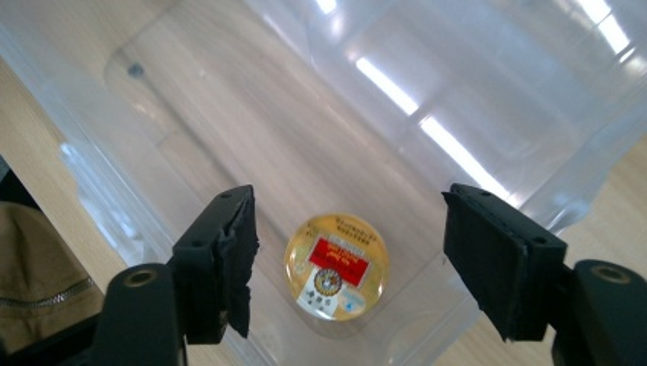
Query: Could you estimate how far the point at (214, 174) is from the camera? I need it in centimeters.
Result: 26.1 cm.
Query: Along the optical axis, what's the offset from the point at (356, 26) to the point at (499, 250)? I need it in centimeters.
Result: -20.4 cm.
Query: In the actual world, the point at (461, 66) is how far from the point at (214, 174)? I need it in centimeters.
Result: 21.6 cm.
